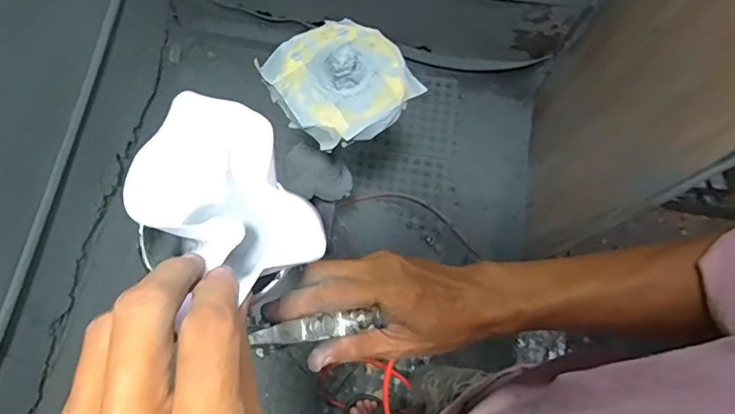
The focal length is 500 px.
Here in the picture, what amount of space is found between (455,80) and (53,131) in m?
1.222

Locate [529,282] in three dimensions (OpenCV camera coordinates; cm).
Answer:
(11.7, 5.6, 39.7)

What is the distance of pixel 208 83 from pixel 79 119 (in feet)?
1.569

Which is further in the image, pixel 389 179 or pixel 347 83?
pixel 389 179

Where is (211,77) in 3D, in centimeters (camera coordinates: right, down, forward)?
(-51.7, -42.8, 158.0)

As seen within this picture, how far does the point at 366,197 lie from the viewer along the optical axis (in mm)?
1510

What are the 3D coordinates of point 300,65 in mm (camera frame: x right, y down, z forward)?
(-86, -177, 619)

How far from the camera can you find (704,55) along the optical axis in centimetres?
95.4

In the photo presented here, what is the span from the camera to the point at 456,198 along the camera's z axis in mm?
1587

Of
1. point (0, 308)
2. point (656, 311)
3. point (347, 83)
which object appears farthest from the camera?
point (0, 308)

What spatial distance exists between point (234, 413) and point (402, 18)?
154.8 cm

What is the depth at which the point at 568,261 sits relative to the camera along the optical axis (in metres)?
0.409

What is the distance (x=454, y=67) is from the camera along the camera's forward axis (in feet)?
5.529

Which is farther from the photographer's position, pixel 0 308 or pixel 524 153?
pixel 524 153

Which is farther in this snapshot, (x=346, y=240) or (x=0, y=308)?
(x=346, y=240)

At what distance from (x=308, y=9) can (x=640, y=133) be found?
3.292 feet

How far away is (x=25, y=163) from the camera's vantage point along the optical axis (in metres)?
1.034

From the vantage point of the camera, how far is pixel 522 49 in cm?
158.5

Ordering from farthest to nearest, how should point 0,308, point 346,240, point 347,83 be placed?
1. point 346,240
2. point 0,308
3. point 347,83

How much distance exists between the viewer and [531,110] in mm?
1676

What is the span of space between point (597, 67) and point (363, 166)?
0.655 metres

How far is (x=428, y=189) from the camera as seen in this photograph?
1.594 meters

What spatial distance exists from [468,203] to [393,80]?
1.004 metres
